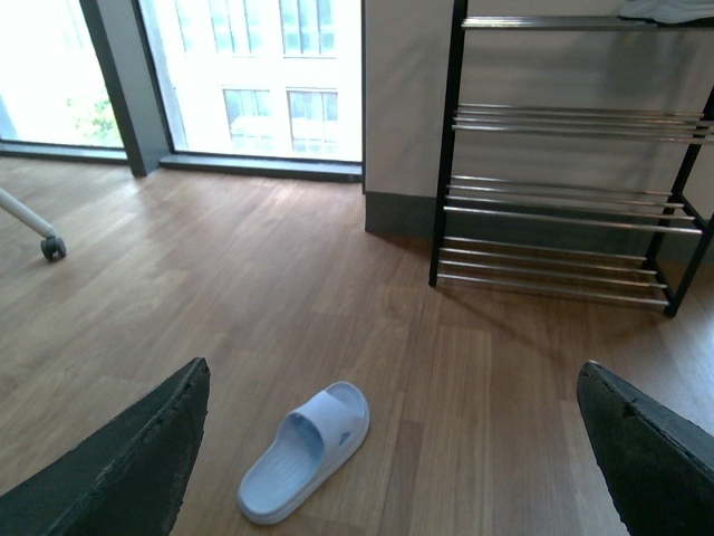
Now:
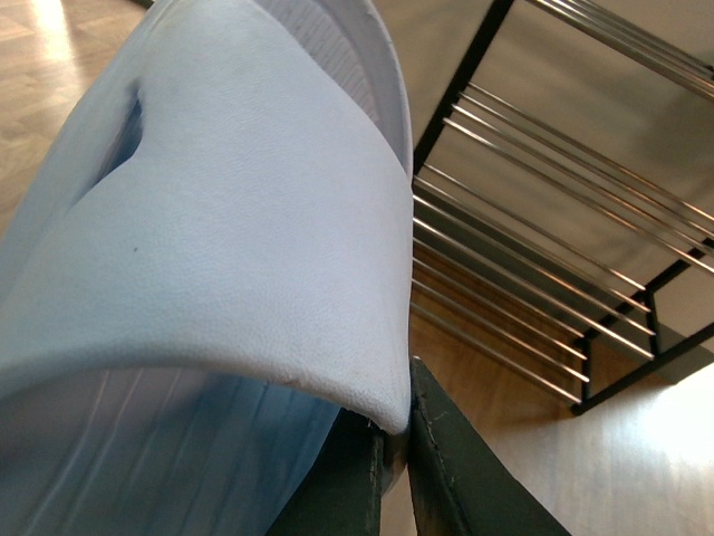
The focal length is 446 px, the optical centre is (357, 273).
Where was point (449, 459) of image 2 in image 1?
on the gripper
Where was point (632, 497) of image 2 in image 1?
out of view
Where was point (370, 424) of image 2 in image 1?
on the gripper
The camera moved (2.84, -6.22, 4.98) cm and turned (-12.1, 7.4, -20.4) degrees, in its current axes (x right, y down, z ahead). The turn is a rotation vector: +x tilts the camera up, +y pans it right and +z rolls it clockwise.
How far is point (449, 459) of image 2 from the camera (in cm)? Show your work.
Match in image 1: it moves with the camera, so can't triangulate
Depth by eye ≈ 6.8 cm
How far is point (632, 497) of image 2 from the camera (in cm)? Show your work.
Match in image 1: out of view, so can't triangulate
Depth by eye ≈ 69.7 cm
